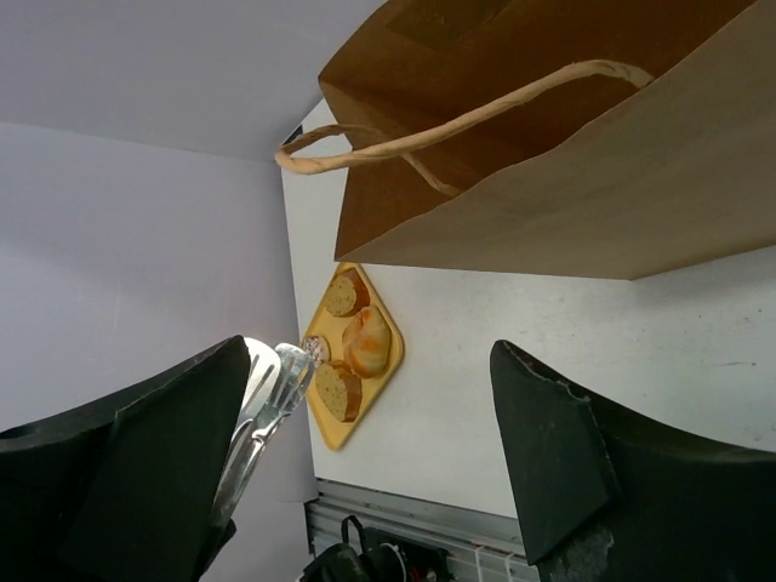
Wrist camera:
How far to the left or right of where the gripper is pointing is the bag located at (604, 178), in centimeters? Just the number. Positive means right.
9
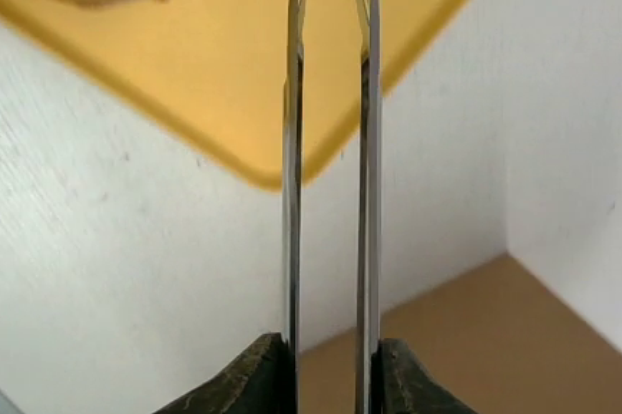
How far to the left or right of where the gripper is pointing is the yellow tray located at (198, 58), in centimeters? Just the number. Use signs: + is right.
-8
